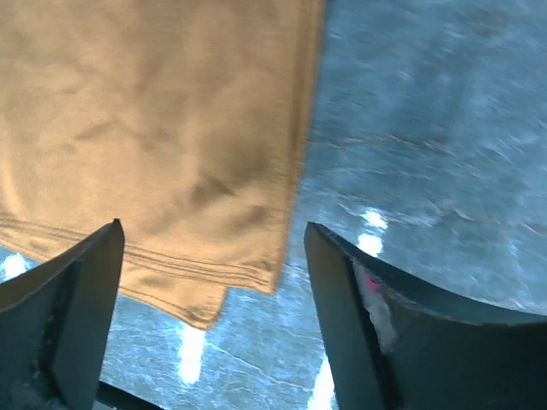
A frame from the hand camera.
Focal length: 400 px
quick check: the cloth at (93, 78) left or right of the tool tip Left.
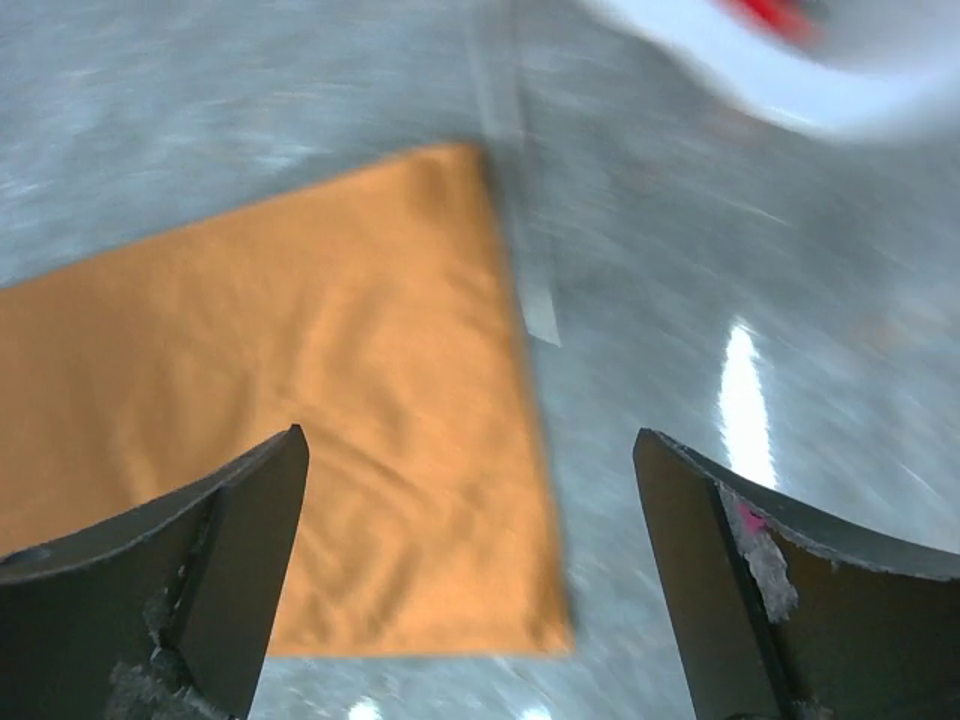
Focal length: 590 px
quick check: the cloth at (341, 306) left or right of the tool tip Left.
